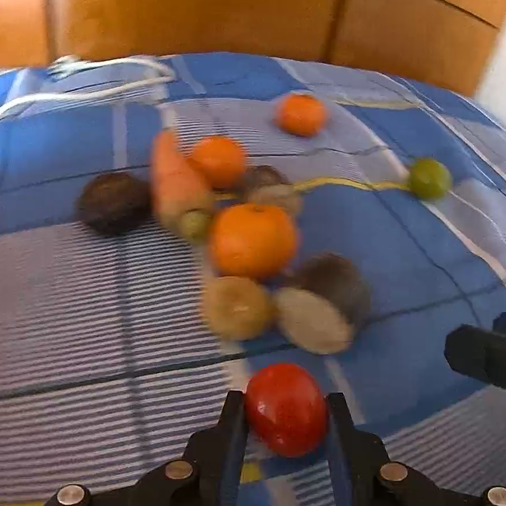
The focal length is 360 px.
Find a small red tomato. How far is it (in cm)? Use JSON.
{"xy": [285, 405], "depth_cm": 10.9}
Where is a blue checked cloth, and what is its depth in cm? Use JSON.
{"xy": [77, 363], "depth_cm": 12.6}
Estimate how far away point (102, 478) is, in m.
0.102
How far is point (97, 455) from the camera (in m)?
0.107
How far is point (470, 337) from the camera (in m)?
0.125
